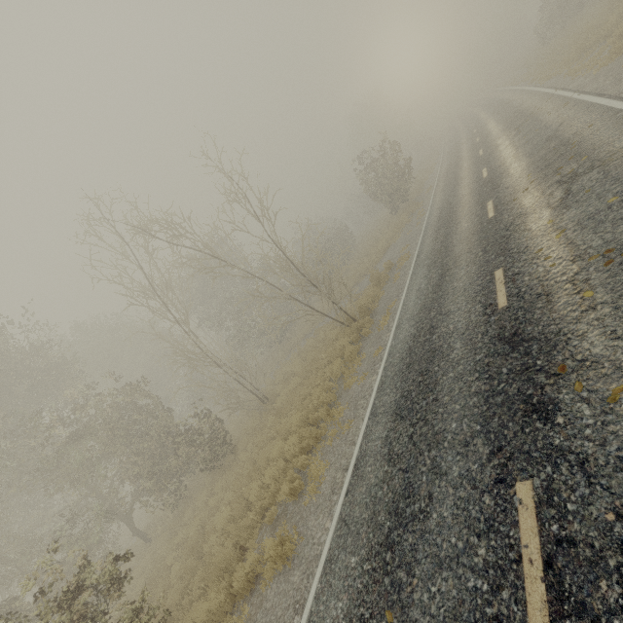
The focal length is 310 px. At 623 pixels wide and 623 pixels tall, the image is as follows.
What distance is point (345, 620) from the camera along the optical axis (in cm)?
414

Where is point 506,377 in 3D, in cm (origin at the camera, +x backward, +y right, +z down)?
(-472, 296, 100)

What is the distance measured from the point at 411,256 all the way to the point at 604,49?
11.8m

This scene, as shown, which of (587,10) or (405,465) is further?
(587,10)

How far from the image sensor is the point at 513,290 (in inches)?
240

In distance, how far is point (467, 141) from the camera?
2425cm

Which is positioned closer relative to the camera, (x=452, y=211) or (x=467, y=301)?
(x=467, y=301)

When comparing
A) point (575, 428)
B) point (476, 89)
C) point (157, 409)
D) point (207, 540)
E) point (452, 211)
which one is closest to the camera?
point (575, 428)

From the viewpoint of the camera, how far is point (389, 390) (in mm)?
7418

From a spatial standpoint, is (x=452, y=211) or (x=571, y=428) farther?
(x=452, y=211)

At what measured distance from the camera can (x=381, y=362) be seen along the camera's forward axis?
934 centimetres

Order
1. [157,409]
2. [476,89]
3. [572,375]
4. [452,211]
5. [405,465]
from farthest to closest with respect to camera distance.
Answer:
[476,89] > [157,409] > [452,211] > [405,465] > [572,375]

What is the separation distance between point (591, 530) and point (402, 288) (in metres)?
10.4

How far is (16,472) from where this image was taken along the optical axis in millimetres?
13008

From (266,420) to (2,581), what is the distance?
13.5 metres

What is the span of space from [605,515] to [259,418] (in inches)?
564

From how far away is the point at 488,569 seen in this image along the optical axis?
317 cm

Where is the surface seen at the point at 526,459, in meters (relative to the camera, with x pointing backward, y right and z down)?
(-3.63, 2.50, 1.73)

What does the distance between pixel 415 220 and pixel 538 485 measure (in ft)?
64.3

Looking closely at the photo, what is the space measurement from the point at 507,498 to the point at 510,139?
642 inches

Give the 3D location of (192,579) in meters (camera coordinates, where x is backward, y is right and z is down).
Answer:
(-9.20, -3.52, 7.92)

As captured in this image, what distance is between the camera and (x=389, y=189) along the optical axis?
80.8 feet
